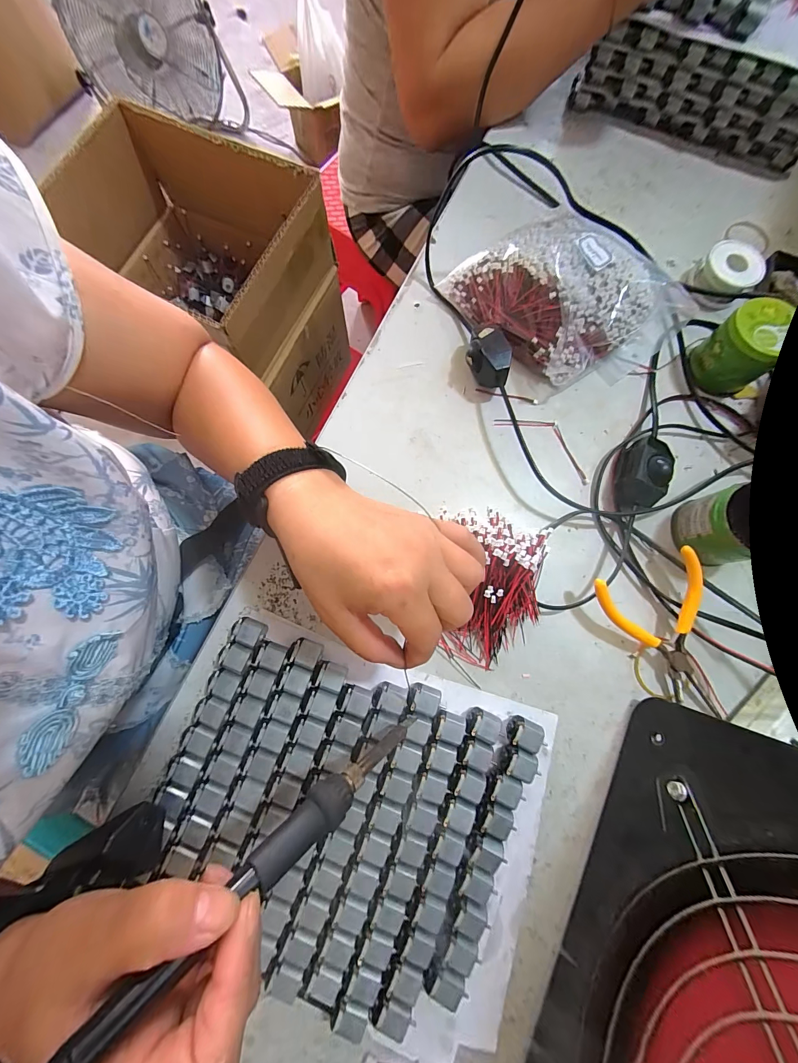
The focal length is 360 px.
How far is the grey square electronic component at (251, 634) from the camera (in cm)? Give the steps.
Edge pixels: (234, 624), (264, 638)
Actual span: about 2.5 cm
Span in pixels = sqrt((264 - 234)^2 + (638 - 624)^2) = 33 px
Distance from the camera = focal length * actual span / span in pixels = 360 * 2.5 / 33 = 27.3 cm
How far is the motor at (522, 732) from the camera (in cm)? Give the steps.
Edge pixels: (505, 727), (543, 743)
Actual span: about 3.0 cm
Span in pixels = sqrt((543 - 505)^2 + (743 - 727)^2) = 41 px
Distance from the camera = focal length * actual span / span in pixels = 360 * 3.0 / 41 = 26.3 cm
